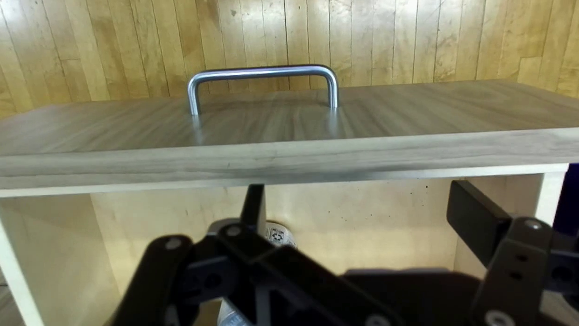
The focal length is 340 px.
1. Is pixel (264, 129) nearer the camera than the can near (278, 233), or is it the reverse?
Pixel (264, 129).
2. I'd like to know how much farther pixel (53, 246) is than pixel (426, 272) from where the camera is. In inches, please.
7.2 in.
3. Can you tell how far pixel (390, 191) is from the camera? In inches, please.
12.2 in.
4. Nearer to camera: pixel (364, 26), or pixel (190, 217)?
Pixel (190, 217).
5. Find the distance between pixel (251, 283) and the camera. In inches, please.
3.9 in.
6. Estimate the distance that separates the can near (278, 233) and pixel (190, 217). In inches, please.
3.3 in.
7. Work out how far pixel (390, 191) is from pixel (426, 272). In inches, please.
8.6 in.
